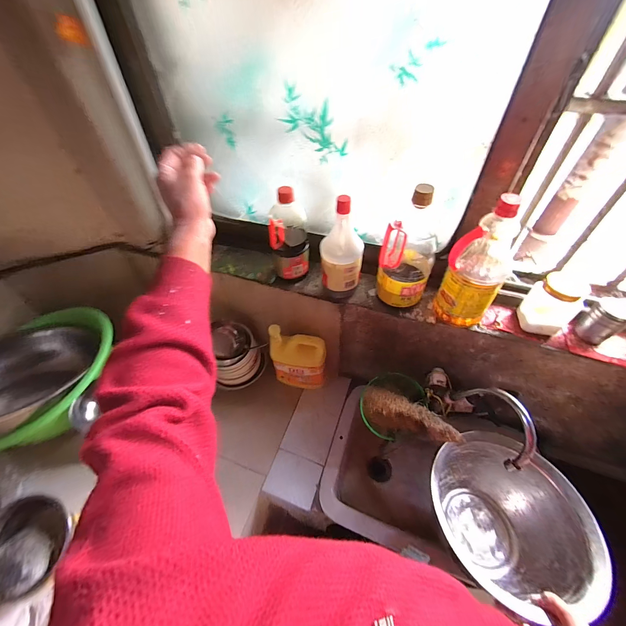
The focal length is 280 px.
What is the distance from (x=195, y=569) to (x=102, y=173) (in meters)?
0.813

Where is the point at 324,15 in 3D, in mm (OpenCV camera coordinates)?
(17, -436, 418)

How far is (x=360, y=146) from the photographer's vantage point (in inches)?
20.69

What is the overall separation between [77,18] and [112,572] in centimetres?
72.9

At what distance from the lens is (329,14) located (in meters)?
0.414

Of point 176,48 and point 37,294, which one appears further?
point 37,294

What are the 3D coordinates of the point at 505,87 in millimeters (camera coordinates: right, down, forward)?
(272, -320, 403)

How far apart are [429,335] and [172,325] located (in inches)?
21.01

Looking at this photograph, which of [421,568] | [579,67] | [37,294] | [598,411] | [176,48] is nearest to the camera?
[421,568]

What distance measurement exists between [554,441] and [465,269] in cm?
63.5

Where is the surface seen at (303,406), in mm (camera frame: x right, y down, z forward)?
(-29, 276, 838)

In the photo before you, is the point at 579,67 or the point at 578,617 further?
the point at 578,617

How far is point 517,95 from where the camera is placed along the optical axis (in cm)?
40.0

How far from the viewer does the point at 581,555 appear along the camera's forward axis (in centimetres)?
51.2

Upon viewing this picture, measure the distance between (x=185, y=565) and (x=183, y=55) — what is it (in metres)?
0.734

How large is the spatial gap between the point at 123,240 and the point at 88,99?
35.2 cm

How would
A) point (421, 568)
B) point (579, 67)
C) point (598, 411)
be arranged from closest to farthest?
point (421, 568) < point (579, 67) < point (598, 411)

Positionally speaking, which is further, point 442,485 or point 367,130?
point 442,485

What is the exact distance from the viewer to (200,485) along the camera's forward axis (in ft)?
0.818

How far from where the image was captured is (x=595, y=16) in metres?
0.327

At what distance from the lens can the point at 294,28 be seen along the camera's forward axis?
0.440m

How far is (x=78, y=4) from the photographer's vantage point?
0.442 meters

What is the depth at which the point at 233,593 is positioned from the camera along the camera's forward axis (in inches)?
6.81
